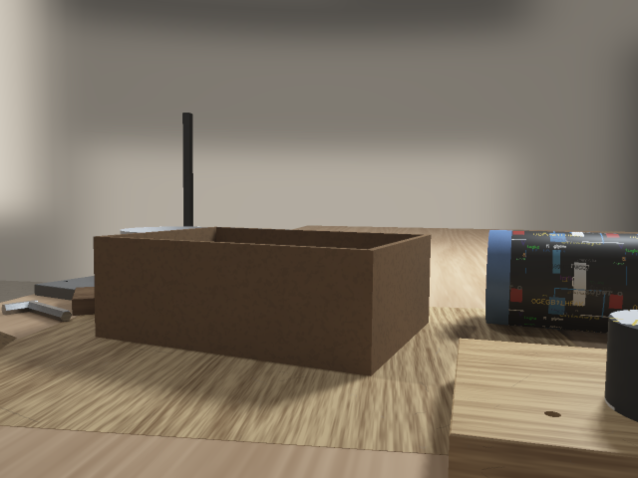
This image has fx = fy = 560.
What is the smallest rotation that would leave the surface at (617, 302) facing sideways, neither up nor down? 13 deg.
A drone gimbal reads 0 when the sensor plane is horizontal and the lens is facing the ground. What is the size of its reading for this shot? 86 deg.
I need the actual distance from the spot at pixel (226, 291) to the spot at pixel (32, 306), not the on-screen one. 20cm.
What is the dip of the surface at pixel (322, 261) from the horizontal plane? 90 deg.
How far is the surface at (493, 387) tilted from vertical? 90 deg.
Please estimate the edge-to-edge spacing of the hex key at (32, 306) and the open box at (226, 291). 5cm.
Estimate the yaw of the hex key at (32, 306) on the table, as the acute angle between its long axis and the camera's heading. 51 deg.
